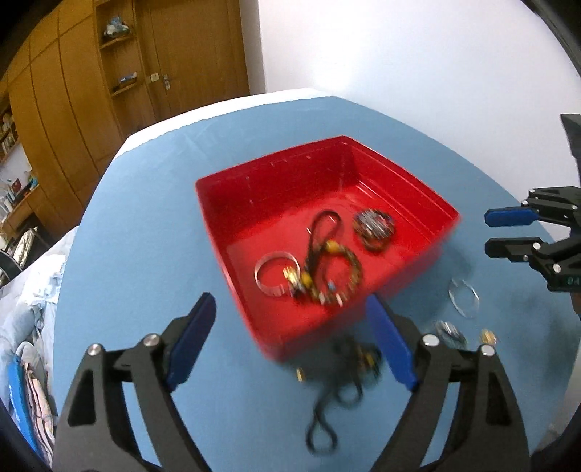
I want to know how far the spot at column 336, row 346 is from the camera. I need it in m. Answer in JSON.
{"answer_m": 0.19}
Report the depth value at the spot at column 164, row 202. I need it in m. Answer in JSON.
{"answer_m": 0.35}
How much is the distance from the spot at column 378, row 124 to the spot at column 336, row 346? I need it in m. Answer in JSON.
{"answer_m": 0.63}
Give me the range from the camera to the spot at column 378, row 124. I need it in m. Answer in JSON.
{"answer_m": 0.57}
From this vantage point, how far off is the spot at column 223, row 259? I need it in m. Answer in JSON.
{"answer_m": 0.19}
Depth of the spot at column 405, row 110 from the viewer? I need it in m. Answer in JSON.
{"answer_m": 0.62}
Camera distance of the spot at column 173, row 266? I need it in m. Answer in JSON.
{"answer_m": 0.26}
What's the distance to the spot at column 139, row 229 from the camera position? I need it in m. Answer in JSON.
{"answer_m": 0.31}
